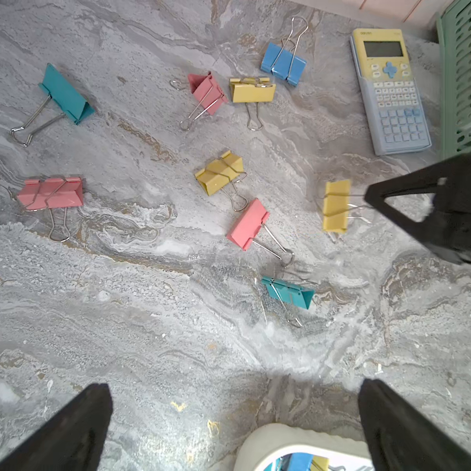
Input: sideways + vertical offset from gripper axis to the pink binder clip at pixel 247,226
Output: You'd move 14 mm to the right and 29 mm down.
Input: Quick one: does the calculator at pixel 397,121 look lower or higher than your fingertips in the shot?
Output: In the shot, the calculator at pixel 397,121 appears higher than the fingertips.
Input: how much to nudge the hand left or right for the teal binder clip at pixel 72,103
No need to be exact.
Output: Probably 166 mm to the left.
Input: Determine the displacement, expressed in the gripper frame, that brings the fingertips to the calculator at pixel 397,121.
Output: The fingertips will meet the calculator at pixel 397,121 after a gripper-frame move of 209 mm to the right, 63 mm up and 304 mm forward.
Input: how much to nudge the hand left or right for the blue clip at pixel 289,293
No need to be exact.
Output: Probably 55 mm to the right.
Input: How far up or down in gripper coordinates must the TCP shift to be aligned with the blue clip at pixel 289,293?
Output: The gripper's vertical error to the blue clip at pixel 289,293, expressed in its own frame, is 74 mm down.
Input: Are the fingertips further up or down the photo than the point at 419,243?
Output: The fingertips are further down in the photo.
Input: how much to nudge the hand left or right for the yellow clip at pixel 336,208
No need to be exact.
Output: Probably 116 mm to the right.
